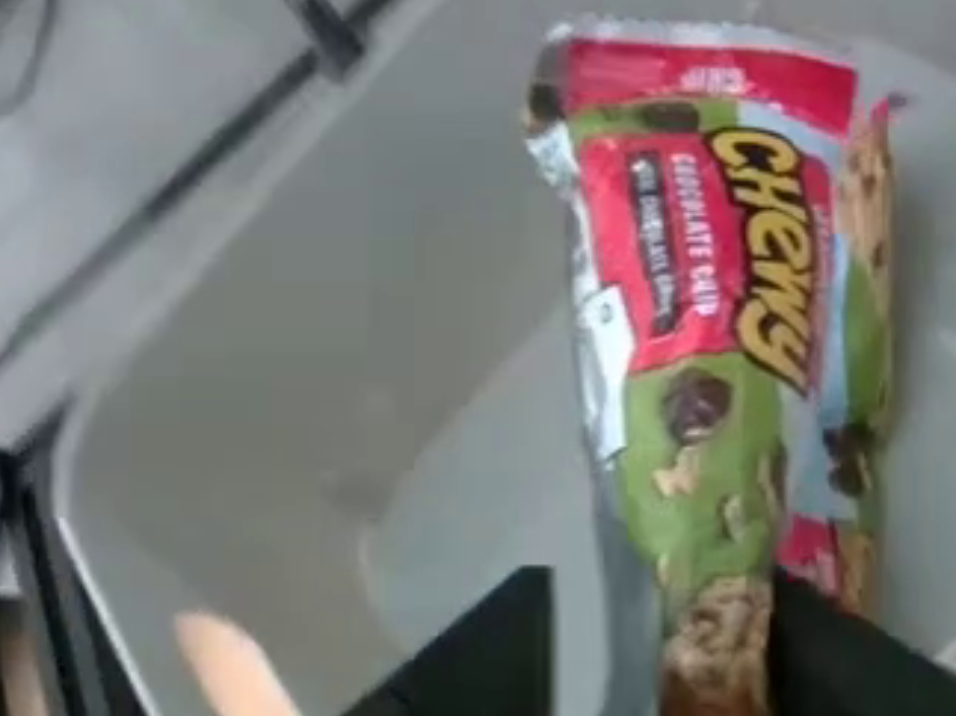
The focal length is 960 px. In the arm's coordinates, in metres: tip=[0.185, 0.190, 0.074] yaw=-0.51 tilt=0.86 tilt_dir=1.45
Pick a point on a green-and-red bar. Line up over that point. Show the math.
Green-and-red bar: pixel (729, 347)
Going straight down, the gripper lands at: (652, 611)
Offset right in the image ≈ 0.015 m
Offset up in the image ≈ 0.023 m
Image right, in the arm's axes = (cos(yaw), sin(yaw)) = (cos(-0.51), sin(-0.51)) = (0.873, -0.488)
Image up, in the arm's axes = (-sin(yaw), cos(yaw)) = (0.488, 0.873)
Move = offset right * image right + offset up * image up = 0.015 * (0.873, -0.488) + 0.023 * (0.488, 0.873) = (0.024, 0.013) m
Goal = tip + move = (0.185, 0.190) + (0.024, 0.013) = (0.209, 0.203) m
Length of the move = sqrt(0.024^2 + 0.013^2) = 0.027 m
Lined up already (within 0.02 m)? 0.027 >= 0.02, so no
